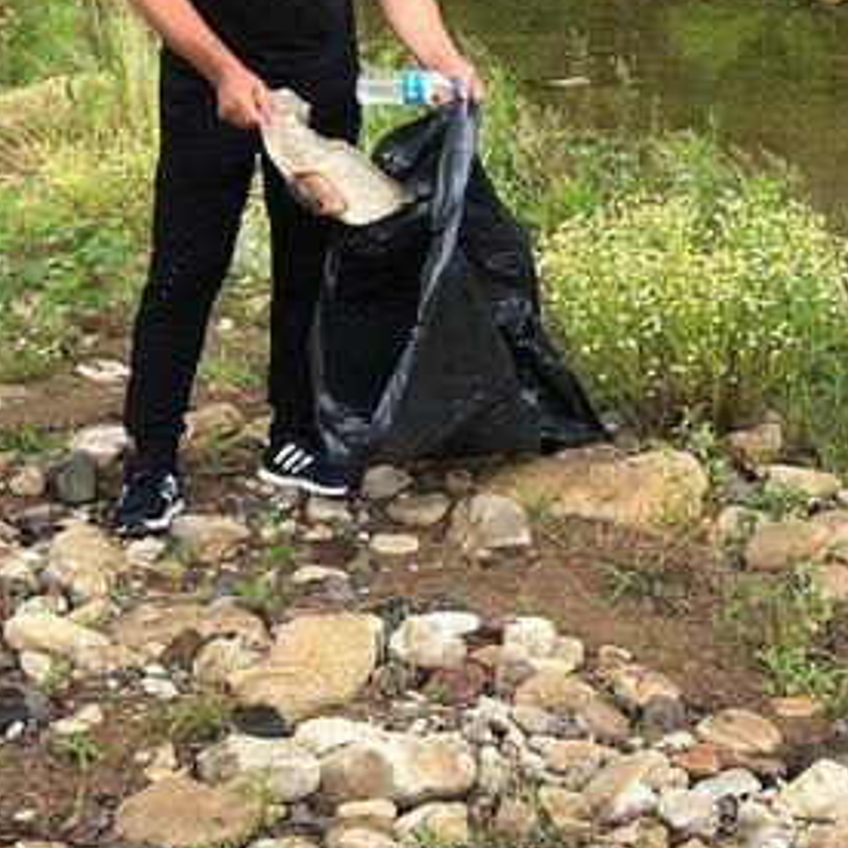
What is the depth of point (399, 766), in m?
3.232
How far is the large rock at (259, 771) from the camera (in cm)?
324.4
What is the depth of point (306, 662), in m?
3.602
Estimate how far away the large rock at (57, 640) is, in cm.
370.5
